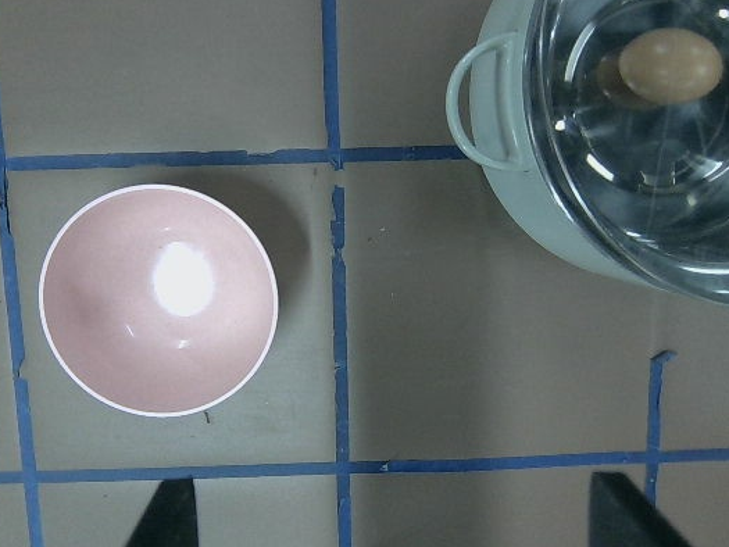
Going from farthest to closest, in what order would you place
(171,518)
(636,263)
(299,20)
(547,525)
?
(547,525), (299,20), (636,263), (171,518)

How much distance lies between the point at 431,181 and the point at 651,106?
151 millimetres

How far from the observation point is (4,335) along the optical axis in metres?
0.47

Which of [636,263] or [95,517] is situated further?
[95,517]

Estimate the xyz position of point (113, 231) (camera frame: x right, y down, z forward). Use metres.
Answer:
(-0.172, -0.029, 0.434)

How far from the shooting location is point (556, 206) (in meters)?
0.32

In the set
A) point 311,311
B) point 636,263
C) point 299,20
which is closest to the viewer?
point 636,263

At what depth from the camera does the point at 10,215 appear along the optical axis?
0.45 meters

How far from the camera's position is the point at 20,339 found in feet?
1.54

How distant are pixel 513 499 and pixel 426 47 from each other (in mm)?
348

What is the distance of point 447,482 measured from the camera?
1.657 feet

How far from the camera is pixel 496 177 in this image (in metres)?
0.38

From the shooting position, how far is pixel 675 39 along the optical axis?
330mm

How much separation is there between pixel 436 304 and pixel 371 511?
0.17 metres

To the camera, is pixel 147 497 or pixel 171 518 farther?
pixel 147 497

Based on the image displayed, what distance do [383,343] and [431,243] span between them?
0.272ft

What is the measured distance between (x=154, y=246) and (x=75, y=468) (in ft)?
0.61

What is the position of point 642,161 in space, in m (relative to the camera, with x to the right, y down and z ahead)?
(0.175, -0.071, 0.410)

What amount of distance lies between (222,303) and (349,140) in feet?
0.49

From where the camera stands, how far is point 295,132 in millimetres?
453

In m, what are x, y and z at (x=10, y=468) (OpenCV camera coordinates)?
(-0.272, 0.150, 0.486)

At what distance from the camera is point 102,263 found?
0.44 metres

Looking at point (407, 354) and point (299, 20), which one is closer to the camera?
point (299, 20)
